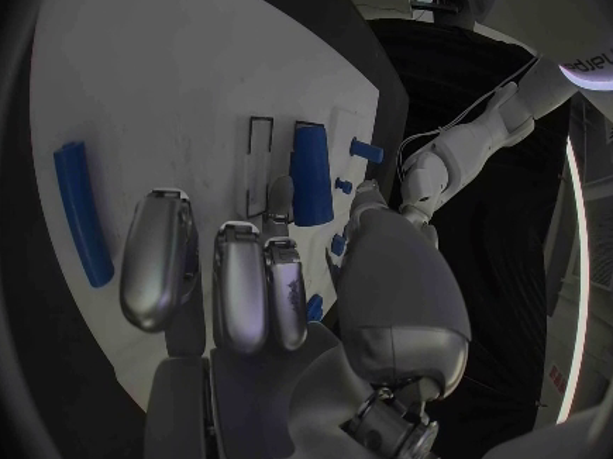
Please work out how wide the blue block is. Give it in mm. 30
